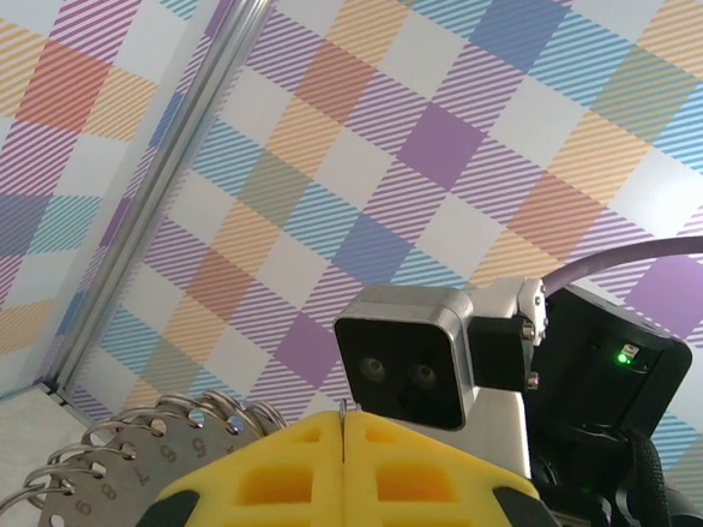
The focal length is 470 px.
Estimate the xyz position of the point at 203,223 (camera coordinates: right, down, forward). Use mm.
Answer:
(-232, -62, 731)

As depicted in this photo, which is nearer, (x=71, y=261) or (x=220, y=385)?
(x=71, y=261)

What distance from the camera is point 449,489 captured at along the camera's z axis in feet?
0.221

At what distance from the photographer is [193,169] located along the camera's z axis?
2.375 ft

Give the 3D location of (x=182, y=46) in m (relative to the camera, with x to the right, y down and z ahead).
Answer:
(-0.224, -0.289, 0.614)

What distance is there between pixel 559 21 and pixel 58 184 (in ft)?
2.147

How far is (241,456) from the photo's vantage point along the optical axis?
73 mm

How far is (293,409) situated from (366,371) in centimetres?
61.2

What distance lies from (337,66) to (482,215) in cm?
28.9

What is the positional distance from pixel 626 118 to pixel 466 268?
27.0 centimetres

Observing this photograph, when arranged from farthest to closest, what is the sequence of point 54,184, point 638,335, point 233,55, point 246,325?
point 246,325 → point 233,55 → point 54,184 → point 638,335

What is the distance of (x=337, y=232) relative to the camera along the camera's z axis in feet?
2.251

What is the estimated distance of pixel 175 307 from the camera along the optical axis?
29.95 inches

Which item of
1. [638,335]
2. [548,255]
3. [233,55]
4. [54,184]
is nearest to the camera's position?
[638,335]

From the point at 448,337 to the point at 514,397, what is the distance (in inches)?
1.42

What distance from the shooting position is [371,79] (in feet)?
2.129

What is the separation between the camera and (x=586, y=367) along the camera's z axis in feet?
0.672

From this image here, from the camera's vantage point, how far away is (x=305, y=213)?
0.694 metres

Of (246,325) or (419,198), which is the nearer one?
(419,198)

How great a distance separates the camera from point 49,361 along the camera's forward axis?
2.545ft

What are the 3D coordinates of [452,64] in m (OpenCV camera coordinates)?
(0.134, -0.264, 0.622)

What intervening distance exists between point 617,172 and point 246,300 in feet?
1.785

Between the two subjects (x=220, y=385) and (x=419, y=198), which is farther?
(x=220, y=385)
